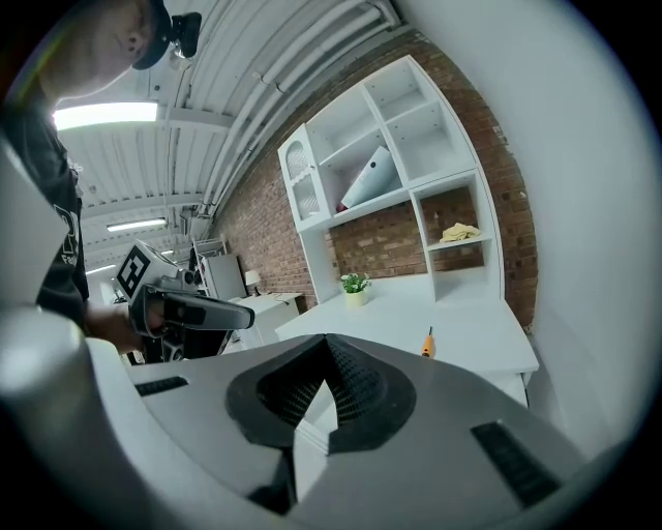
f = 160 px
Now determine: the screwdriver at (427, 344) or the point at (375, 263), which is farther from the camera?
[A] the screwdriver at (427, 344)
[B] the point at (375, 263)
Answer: [B]
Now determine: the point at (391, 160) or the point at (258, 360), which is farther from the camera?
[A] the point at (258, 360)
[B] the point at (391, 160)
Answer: [B]
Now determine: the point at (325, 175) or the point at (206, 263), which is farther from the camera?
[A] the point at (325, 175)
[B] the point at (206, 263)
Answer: [B]
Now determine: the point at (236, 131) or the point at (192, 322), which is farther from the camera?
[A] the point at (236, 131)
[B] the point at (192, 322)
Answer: [A]
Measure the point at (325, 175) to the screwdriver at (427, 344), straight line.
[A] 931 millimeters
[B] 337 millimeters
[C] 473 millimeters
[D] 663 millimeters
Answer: [A]
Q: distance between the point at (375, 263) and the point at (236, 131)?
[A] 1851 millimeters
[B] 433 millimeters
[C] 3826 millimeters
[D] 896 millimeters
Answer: [A]
